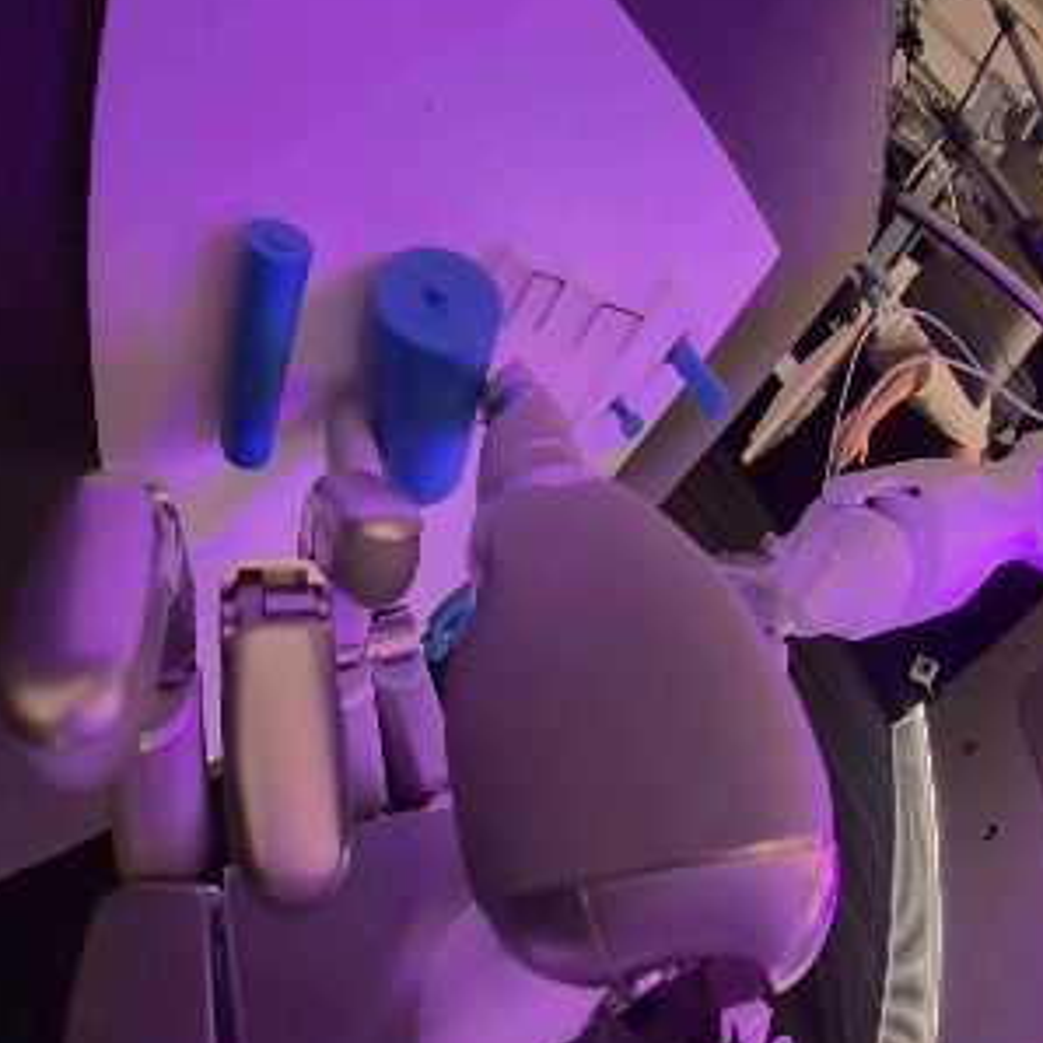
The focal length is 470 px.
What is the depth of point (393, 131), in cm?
8.8
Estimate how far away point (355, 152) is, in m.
0.087
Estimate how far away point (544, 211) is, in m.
0.131
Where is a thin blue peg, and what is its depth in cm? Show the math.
Position in the image: (267, 337)
Edges: (247, 468), (280, 222)
Apparent size = √((280 − 247)² + (468 − 222)²) = 248 px
Actual size ≈ 5.0 cm
Depth = focal length × actual size ÷ apparent size = 470 × 5.0 ÷ 248 = 9.5 cm
